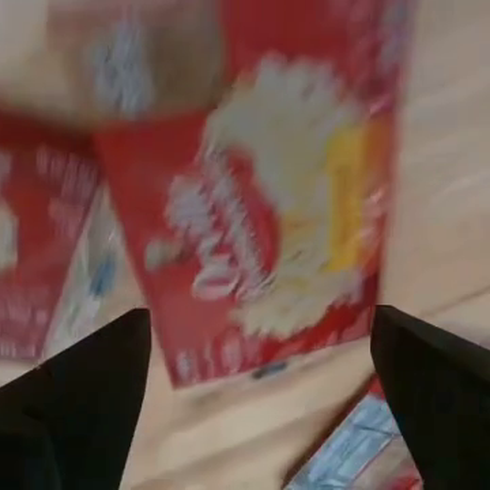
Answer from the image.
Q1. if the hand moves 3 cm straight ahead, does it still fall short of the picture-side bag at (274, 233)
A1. Yep.

